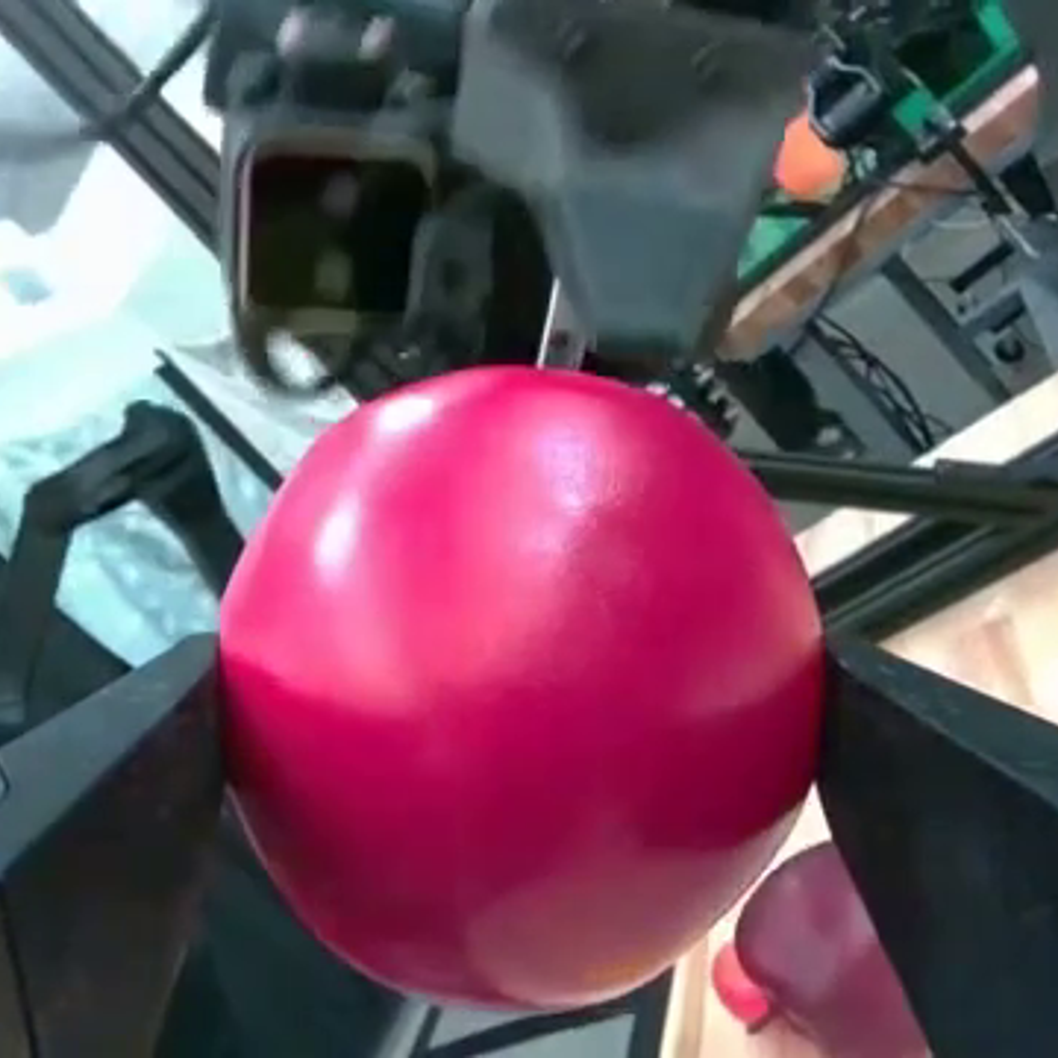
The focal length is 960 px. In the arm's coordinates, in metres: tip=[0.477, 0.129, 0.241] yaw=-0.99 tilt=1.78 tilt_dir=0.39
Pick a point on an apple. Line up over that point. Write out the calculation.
Apple: at (515, 674)
Where the gripper would land: (543, 684)
Offset right in the image ≈ 0.002 m
Offset up in the image ≈ -0.023 m
Image right, in the arm's axes = (cos(yaw), sin(yaw)) = (cos(-0.99), sin(-0.99)) = (0.549, -0.836)
Image up, in the arm's axes = (-sin(yaw), cos(yaw)) = (0.836, 0.549)
Move = offset right × image right + offset up × image up = 0.002 × (0.549, -0.836) + (-0.023) × (0.836, 0.549) = (-0.018, -0.014) m
Target = tip + move = (0.477, 0.129) + (-0.018, -0.014) = (0.459, 0.115) m
Length of the move = √((-0.018)² + (-0.014)²) = 0.023 m
Lined up before the move (within 0.02 m)? 0.023 ≥ 0.02, so no
